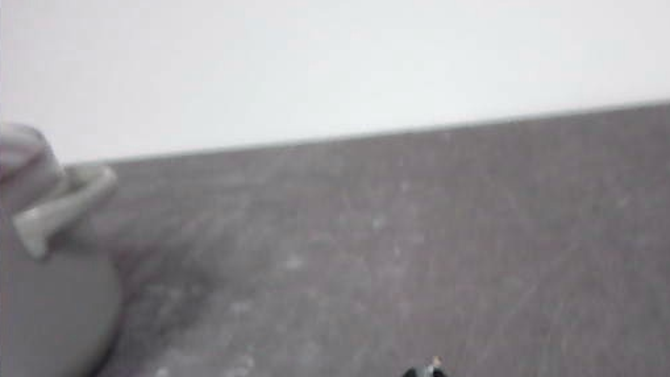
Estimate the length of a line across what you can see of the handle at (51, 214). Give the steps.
Physical span ≈ 6.6 cm
Endpoints: (22, 242), (105, 164)
Span in pixels = √((105 − 22)² + (242 − 164)²) = 114 px
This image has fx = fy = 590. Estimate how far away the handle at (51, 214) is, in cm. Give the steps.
Distance from the camera = focal length × physical span ÷ span in pixels = 590 × 6.6 ÷ 114 = 34.2 cm
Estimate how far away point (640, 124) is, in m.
0.658
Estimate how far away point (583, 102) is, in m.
0.726
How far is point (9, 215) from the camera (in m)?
0.300
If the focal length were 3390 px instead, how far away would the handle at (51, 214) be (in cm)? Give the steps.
Distance from the camera = focal length × physical span ÷ span in pixels = 3390 × 6.6 ÷ 114 = 196.3 cm
